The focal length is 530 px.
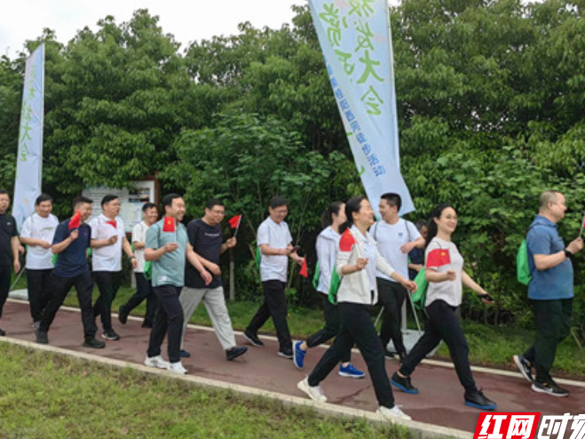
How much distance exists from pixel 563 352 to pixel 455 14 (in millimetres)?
6587

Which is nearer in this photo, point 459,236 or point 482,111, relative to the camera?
point 459,236

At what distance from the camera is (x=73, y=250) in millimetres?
6452

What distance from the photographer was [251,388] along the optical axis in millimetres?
4754

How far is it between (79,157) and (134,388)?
336 inches

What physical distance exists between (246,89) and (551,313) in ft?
31.2

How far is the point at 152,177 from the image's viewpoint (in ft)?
38.7

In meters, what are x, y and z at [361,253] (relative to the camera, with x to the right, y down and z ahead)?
(0.56, 0.28, 4.35)

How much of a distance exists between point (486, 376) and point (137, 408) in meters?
3.62

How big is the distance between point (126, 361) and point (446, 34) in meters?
7.67

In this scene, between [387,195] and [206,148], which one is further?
[206,148]

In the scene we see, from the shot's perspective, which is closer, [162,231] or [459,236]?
[162,231]

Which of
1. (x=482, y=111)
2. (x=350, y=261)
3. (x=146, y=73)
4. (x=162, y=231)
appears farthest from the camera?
(x=146, y=73)

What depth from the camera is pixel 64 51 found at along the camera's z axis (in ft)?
46.9

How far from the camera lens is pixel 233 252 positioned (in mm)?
10390

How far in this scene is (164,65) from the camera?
14078 millimetres

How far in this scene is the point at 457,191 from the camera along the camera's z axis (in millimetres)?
8007

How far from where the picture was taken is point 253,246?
10.1 meters

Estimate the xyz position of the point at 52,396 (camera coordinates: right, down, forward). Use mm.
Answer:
(-2065, 1525, 4526)

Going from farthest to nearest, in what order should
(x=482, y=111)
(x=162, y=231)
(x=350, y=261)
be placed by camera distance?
(x=482, y=111)
(x=162, y=231)
(x=350, y=261)

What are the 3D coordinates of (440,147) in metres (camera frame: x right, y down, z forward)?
(2.41, -1.16, 8.71)

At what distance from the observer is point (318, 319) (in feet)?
28.2

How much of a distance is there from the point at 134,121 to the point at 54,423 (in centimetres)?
959
